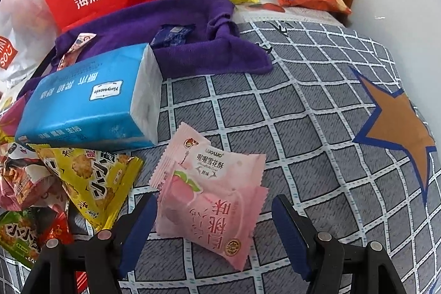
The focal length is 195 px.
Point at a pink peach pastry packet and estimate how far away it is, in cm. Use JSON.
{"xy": [211, 199], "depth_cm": 11.2}
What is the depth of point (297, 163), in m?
0.148
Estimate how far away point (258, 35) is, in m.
0.229
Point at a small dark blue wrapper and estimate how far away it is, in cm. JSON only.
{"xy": [173, 34], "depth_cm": 21.8}
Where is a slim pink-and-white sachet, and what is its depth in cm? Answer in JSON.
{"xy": [77, 45], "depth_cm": 24.7}
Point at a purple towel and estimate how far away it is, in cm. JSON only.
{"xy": [198, 26], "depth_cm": 23.8}
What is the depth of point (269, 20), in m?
0.247
